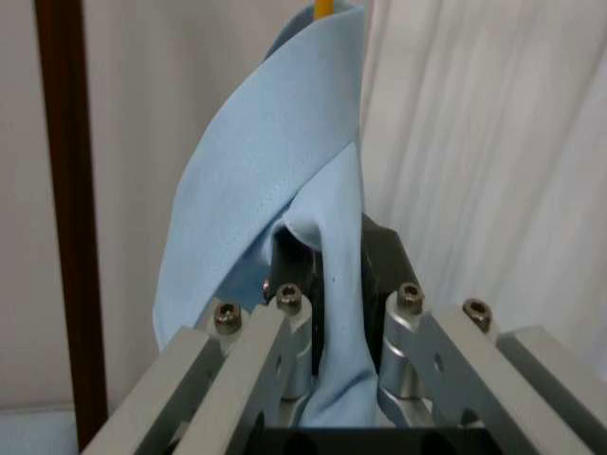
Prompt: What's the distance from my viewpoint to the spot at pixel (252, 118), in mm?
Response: Around 117 mm

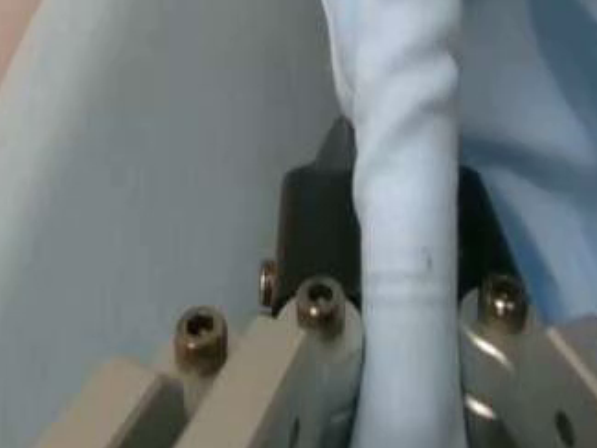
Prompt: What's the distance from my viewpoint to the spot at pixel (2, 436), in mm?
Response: Around 463 mm

